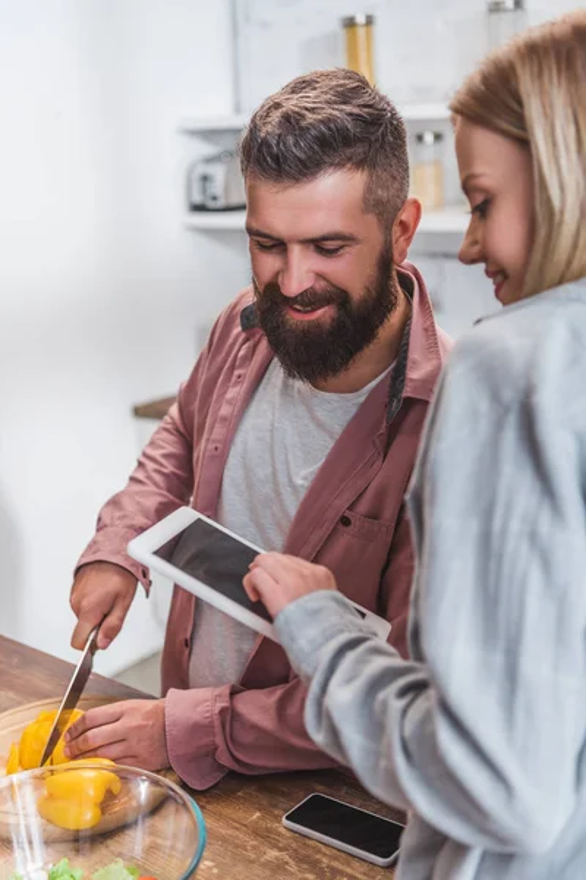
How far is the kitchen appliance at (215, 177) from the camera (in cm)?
315.2
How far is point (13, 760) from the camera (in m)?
1.274
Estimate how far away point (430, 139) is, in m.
2.746
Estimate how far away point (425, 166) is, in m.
2.803
